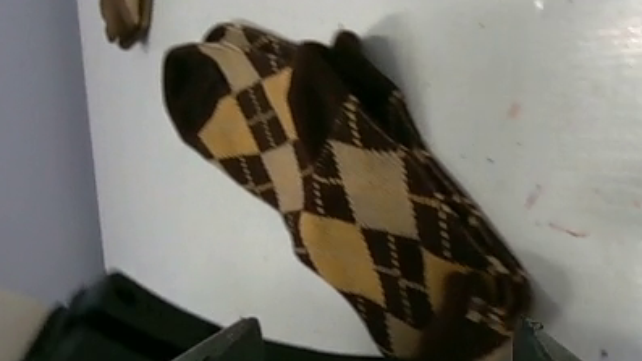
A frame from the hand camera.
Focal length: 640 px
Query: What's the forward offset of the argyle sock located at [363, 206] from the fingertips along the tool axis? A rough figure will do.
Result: 9 cm
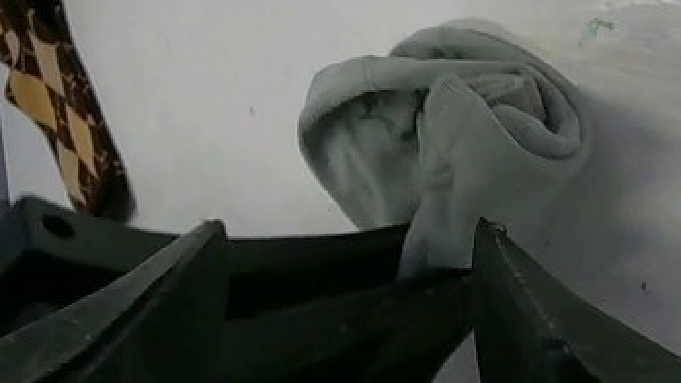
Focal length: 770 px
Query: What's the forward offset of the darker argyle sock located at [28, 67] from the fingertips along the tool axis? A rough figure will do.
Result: 28 cm
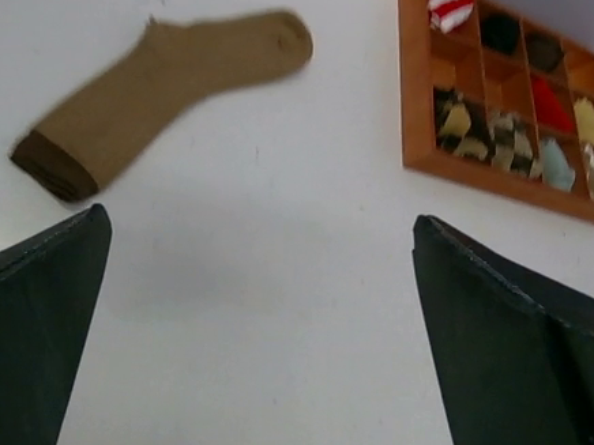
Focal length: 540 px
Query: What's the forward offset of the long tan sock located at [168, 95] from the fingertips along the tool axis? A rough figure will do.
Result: 27 cm
